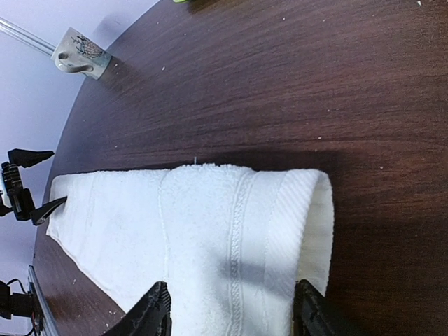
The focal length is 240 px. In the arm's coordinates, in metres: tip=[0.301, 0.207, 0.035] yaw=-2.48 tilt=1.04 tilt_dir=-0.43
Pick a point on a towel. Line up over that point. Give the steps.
Towel: at (231, 234)
Where the gripper would land: (235, 293)
Gap right in the image ≈ 0.004 m
Gap up in the image ≈ 0.026 m
Image right, in the arm's axes = (cos(yaw), sin(yaw)) = (cos(-2.48), sin(-2.48)) = (-0.789, -0.614)
Image up, in the arm's axes = (-sin(yaw), cos(yaw)) = (0.614, -0.789)
Move = gap right · image right + gap up · image up = 0.004 · (-0.789, -0.614) + 0.026 · (0.614, -0.789) = (0.013, -0.023) m
Target = tip + move = (0.301, 0.207) + (0.013, -0.023) = (0.314, 0.184) m
Distance to move = √(0.013² + (-0.023)²) = 0.026 m
Lined up before moving (within 0.02 m)? 0.026 ≥ 0.02, so no
